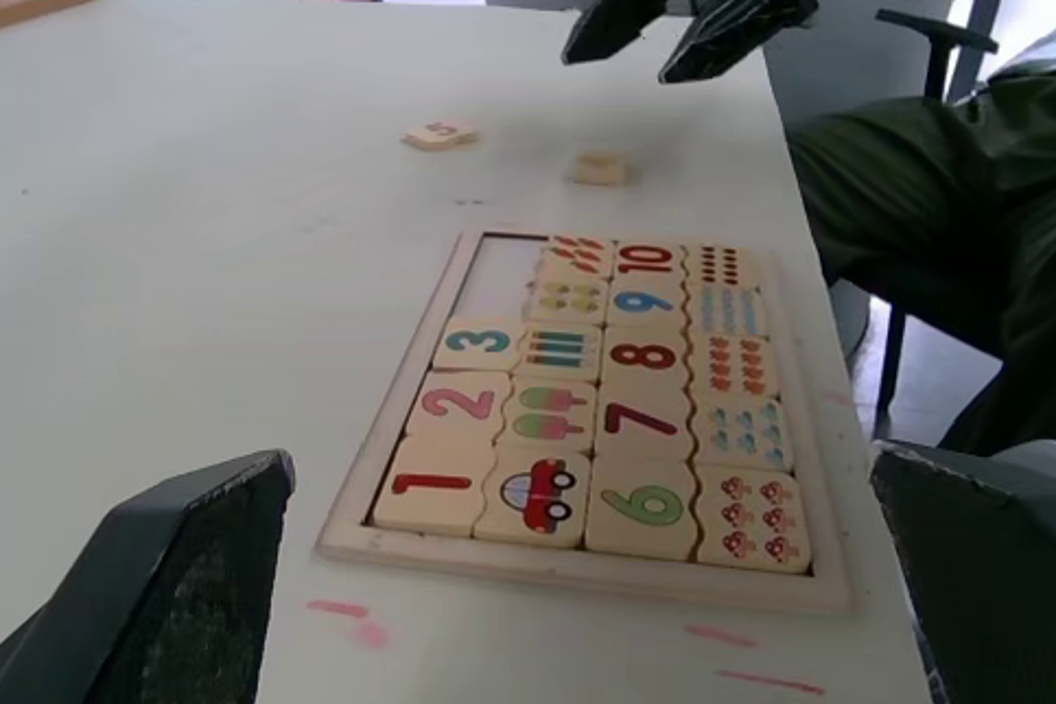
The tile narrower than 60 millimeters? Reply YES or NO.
YES
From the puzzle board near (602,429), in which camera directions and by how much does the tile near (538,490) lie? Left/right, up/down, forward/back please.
20 millimeters to the left; 15 millimeters down; 22 millimeters back
